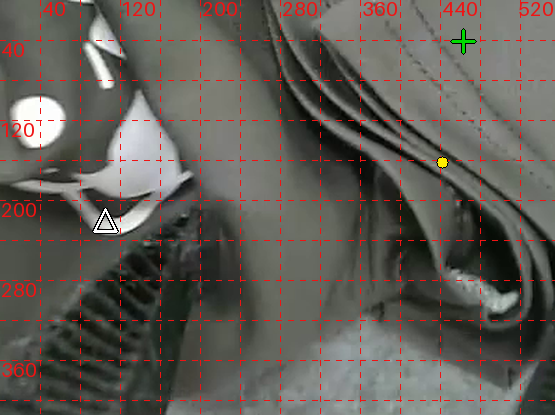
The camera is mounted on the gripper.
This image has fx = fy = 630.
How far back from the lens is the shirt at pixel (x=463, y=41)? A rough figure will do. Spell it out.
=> Fourteen centimetres
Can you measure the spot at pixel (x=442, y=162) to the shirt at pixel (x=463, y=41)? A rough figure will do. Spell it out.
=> Three centimetres
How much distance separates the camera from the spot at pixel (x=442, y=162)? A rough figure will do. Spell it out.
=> Fourteen centimetres
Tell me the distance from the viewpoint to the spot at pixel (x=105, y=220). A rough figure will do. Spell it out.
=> Fifteen centimetres
